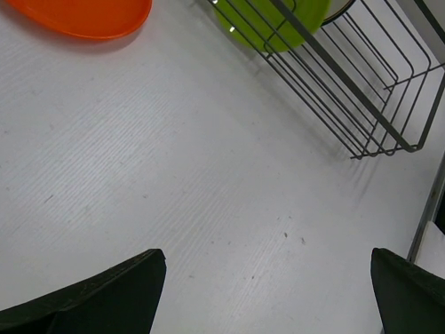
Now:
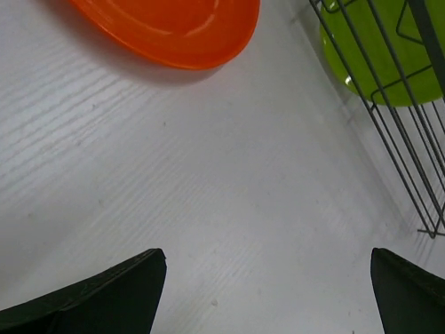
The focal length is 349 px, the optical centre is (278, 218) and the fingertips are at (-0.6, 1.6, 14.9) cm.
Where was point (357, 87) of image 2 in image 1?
[251, 44]
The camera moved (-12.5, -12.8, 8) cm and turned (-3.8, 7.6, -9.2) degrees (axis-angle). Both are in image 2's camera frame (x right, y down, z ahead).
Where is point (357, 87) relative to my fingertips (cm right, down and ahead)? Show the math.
In image 1: (251, 44)
Lens distortion: small
Corrected for the turn = (251, 44) rotated by (3.8, -7.6, 9.2) degrees = (234, 5)
Parallax in x = 234 - 357 = -123 px
Pixels from centre = 234 - 278 = -44 px
Depth = (focal length * move right - pixels from centre * move ahead) / parallax = (349 * (-12.5) - (-44) * 8) / (-123) = (-4362.5 - (-352)) / (-123) = -4010.5 / (-123) = 32.6 cm
Right of the camera = (x - centre x) * depth / focal length = (357 - 278) * 32.6 / 349 = 7.4 cm
Down from the camera = (y - centre y) * depth / focal length = (87 - 218) * 32.6 / 349 = -12.2 cm
From the fingertips = (right, down, depth) - fingertips = (7.4, -12.2, 32.6) - (-0.6, 1.6, 14.9) = (8.0, -13.8, 17.7) cm
Would the fingertips close on that exact spot? no
